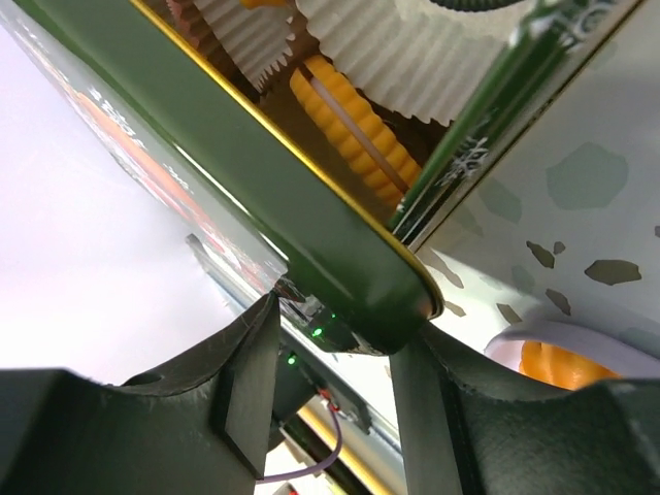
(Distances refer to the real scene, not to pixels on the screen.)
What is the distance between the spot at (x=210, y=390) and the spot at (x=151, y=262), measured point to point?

Approx. 59.8 centimetres.

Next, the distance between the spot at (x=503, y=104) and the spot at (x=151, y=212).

Approx. 59.2 centimetres.

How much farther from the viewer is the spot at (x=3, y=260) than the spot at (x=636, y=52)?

Approx. 40.3 centimetres.

